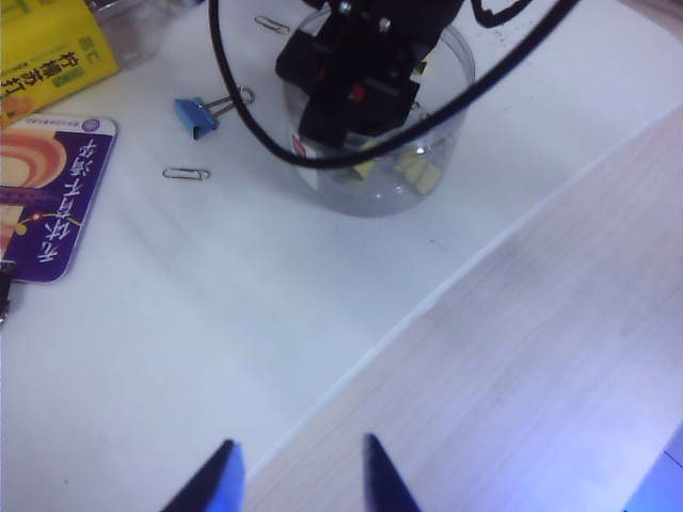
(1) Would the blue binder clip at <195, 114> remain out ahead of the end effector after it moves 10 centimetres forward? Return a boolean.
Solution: true
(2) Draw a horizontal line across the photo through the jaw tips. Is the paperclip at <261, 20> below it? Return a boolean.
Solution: False.
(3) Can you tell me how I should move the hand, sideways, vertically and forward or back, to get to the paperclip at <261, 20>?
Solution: Travel 5.7 centimetres left, 5.9 centimetres up and 32.2 centimetres forward.
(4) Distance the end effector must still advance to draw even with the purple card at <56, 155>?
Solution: The purple card: 21.7 centimetres.
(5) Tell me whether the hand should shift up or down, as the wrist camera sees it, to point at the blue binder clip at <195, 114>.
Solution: Nudge it up.
